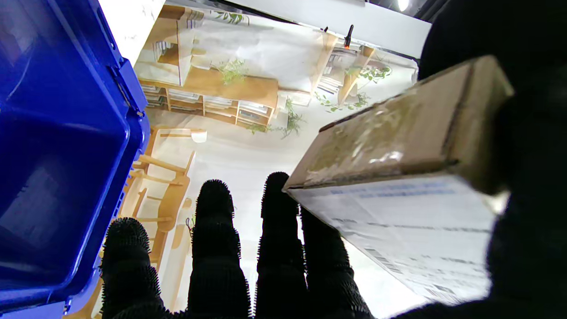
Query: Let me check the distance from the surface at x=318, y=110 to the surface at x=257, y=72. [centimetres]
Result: Approx. 28.4 centimetres
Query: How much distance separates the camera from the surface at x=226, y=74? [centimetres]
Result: Approx. 99.7 centimetres
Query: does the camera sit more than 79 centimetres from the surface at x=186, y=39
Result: Yes
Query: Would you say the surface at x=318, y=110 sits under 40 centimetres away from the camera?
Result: No
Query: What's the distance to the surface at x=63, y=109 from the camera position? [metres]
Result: Approx. 0.245 metres
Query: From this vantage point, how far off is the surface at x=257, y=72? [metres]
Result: Approx. 1.005 metres
